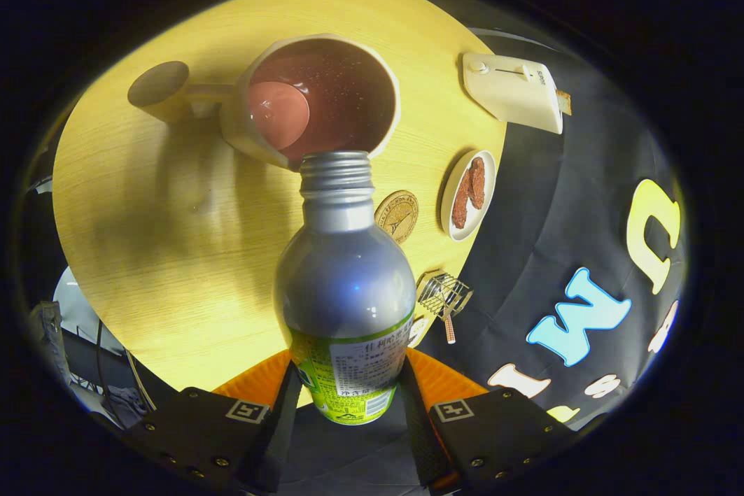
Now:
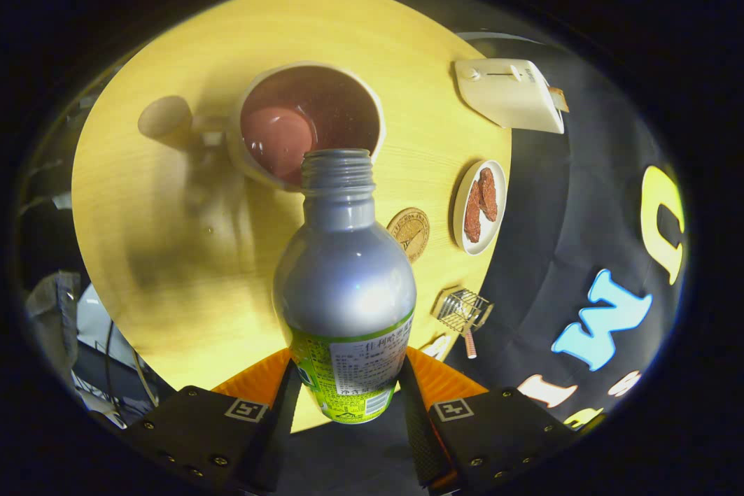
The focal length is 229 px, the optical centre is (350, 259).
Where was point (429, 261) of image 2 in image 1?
[415, 243]
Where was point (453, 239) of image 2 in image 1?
[439, 224]
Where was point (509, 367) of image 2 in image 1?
[484, 354]
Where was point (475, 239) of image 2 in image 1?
[460, 225]
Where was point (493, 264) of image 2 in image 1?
[474, 250]
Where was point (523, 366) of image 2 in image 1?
[497, 354]
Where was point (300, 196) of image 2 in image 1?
[295, 175]
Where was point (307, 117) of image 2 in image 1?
[309, 92]
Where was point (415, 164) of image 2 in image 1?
[410, 147]
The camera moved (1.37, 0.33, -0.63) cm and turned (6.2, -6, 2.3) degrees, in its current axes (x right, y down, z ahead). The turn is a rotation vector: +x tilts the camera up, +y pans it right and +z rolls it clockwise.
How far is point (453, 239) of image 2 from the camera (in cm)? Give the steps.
In image 1: (439, 224)
Lens distortion: too large to triangulate
Depth: about 38.4 cm
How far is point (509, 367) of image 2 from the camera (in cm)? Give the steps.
In image 1: (484, 354)
Lens distortion: too large to triangulate
Depth: about 57.9 cm
